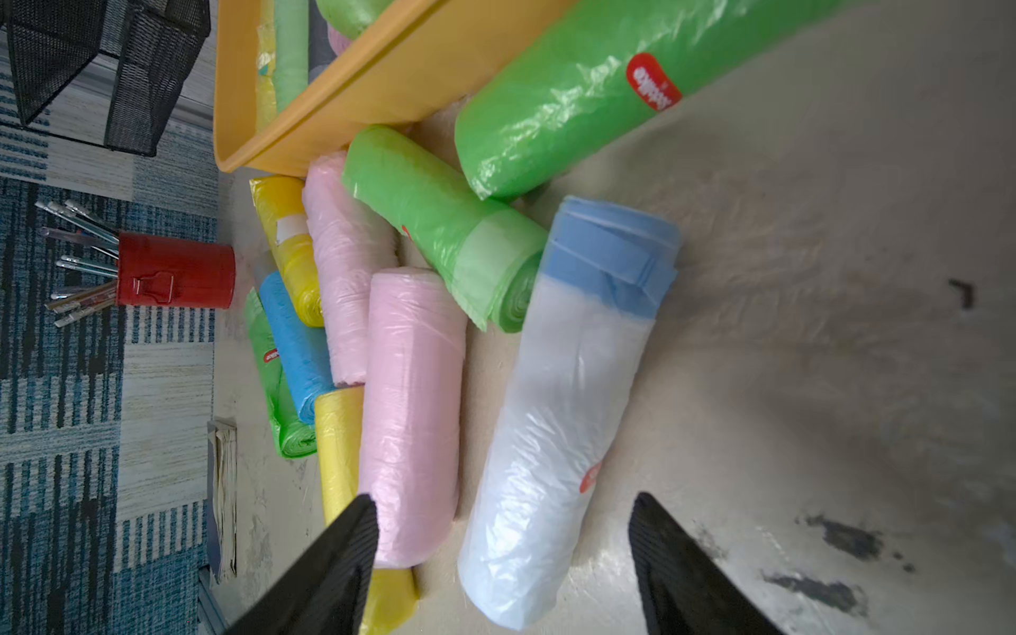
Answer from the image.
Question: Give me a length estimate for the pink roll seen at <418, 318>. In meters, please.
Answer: About 0.138 m.

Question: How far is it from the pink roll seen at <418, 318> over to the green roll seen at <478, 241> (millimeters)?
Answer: About 49 mm.

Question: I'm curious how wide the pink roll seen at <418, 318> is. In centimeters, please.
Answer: About 4.9 cm.

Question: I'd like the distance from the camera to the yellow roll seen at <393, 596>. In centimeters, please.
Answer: About 21.2 cm.

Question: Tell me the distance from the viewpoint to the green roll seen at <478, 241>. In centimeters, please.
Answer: About 15.0 cm.

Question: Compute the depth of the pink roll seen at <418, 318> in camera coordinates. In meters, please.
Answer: About 0.173 m.

